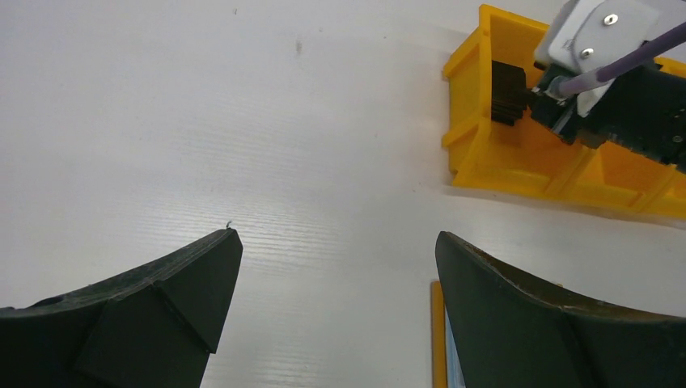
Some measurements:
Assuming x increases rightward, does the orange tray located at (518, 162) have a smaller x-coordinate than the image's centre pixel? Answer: no
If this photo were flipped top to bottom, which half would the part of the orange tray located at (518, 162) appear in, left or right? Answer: right
